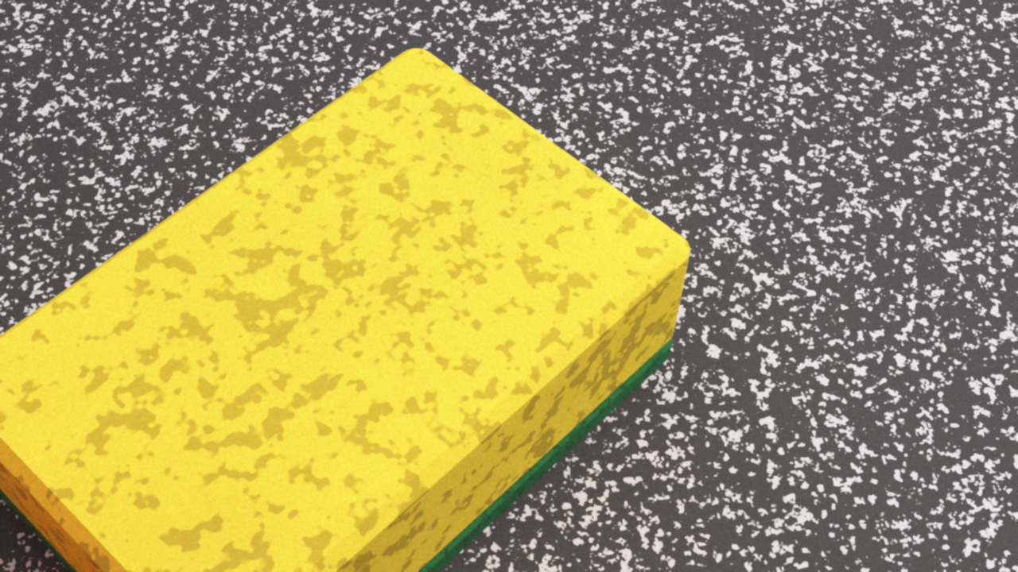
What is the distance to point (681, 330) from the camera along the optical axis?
260 millimetres

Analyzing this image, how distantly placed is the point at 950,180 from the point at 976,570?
0.082 m

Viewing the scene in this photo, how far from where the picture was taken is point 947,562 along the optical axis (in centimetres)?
23.5

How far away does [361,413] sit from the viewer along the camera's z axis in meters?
0.211

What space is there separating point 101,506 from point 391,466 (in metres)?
0.041

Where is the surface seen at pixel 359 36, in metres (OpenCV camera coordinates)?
(-0.031, -0.052, 0.301)

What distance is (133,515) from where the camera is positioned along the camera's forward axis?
0.658 ft

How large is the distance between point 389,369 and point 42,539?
0.064 meters

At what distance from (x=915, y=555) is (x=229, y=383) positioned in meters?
0.113

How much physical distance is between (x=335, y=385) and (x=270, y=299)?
0.019 metres

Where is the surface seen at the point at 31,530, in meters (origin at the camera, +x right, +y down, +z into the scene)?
(-0.077, 0.039, 0.234)

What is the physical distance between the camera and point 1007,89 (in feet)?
0.970

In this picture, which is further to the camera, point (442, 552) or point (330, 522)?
point (442, 552)

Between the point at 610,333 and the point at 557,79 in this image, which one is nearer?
the point at 610,333

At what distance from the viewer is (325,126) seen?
0.796 feet

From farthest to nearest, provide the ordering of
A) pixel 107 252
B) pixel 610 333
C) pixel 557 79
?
pixel 557 79, pixel 107 252, pixel 610 333

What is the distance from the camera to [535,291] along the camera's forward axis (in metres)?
0.224

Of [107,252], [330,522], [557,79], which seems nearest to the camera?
[330,522]

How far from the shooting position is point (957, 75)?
0.977 ft

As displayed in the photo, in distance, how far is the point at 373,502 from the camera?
202 millimetres

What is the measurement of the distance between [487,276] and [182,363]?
48 millimetres

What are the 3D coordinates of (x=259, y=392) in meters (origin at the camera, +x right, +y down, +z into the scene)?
(-0.037, 0.016, 0.212)

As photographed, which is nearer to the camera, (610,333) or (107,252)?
(610,333)
